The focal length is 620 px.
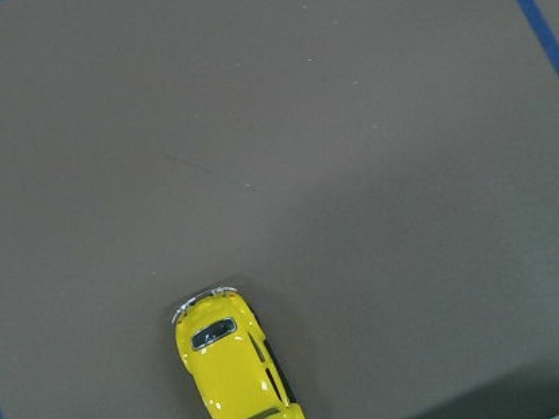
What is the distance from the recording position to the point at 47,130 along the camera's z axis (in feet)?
1.265

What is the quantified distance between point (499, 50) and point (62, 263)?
29.6 centimetres

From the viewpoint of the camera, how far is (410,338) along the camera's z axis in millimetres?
359

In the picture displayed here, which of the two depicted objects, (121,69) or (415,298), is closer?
(415,298)

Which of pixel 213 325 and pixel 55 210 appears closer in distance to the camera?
pixel 213 325

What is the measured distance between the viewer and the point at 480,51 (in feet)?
1.258

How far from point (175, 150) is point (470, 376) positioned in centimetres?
21.8

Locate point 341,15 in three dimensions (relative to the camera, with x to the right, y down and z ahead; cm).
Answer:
(3.9, -12.2, 39.0)

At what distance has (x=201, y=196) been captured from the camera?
0.377 m

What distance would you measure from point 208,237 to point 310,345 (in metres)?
0.087

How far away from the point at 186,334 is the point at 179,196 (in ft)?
0.280

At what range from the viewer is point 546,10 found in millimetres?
386

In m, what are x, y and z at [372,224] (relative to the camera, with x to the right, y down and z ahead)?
(0.055, 0.009, 0.370)

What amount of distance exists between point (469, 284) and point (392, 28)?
6.42 inches

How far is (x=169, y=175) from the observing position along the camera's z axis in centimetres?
37.9

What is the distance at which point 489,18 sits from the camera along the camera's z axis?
386 millimetres

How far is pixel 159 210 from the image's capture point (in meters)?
0.376

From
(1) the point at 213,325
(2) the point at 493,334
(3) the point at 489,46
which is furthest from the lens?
(3) the point at 489,46

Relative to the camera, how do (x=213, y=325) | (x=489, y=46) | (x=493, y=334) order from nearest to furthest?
(x=213, y=325), (x=493, y=334), (x=489, y=46)

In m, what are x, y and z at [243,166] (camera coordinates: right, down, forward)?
(-0.022, -0.026, 0.378)

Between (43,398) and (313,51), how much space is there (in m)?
0.264

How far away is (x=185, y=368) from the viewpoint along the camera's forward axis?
0.362 metres
